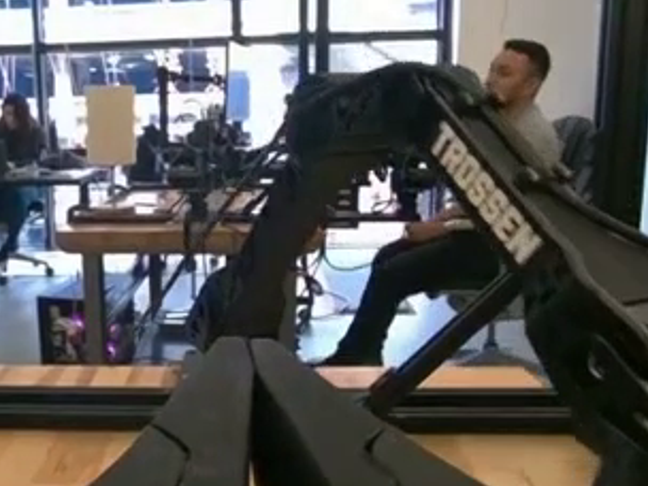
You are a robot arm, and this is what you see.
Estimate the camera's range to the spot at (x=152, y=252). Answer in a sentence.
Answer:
The spot at (x=152, y=252) sits about 1.86 m away.
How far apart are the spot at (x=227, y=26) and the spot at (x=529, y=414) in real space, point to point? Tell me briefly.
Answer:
Just about 3.79 m.
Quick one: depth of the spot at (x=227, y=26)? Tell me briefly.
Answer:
Somewhere near 4.14 m.
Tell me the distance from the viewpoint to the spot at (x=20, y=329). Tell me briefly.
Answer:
Approximately 3.38 m.
